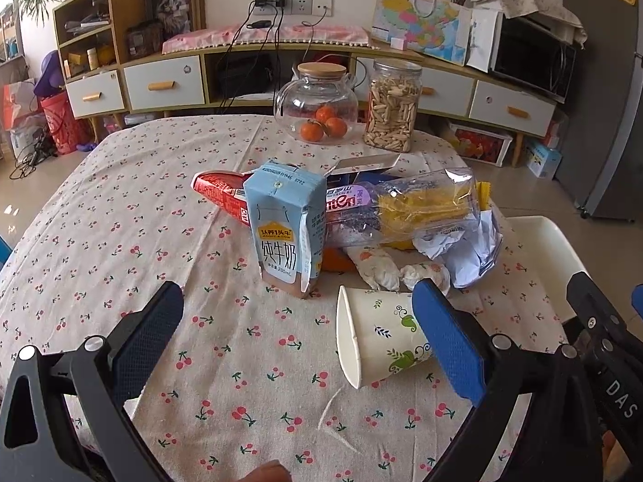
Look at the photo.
Operator: How wide is the light-blue milk carton at pixel (286, 197), for grasping purposes? No need to be exact.
Robot: About 57 mm.
